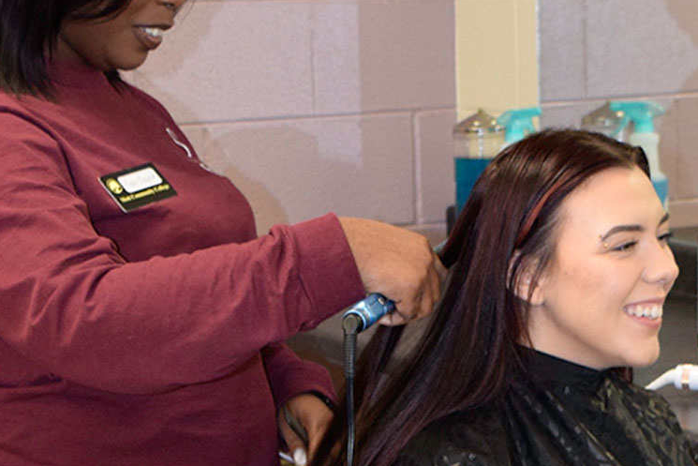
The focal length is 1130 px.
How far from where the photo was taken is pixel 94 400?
1233 mm

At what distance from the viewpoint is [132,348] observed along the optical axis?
0.99 metres

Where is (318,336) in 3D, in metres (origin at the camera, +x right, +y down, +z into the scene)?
(-0.06, 0.20, 2.24)

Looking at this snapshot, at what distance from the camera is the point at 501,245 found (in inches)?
53.3

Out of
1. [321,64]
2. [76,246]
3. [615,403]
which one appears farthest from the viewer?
[321,64]

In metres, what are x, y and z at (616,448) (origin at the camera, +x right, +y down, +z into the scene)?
(0.34, 0.28, 1.45)

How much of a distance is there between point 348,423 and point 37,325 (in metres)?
0.42

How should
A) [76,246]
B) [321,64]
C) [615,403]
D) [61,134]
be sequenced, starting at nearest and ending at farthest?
[76,246]
[61,134]
[615,403]
[321,64]

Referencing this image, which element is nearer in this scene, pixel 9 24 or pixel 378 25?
pixel 9 24

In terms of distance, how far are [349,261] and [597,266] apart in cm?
43

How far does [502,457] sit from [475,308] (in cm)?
18

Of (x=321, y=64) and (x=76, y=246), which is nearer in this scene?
(x=76, y=246)

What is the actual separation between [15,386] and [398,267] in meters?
0.46

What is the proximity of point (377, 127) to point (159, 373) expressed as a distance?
70.2 inches

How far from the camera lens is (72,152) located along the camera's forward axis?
1193mm

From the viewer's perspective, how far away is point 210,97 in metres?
2.58

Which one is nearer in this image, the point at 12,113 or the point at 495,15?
the point at 12,113

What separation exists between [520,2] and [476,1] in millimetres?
117

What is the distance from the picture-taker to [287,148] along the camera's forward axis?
2661 millimetres

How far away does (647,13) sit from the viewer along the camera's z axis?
101 inches

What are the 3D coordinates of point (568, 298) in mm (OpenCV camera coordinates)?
(264, 79, 1362)

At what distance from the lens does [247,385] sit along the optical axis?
137 centimetres

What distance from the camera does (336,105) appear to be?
8.82 ft
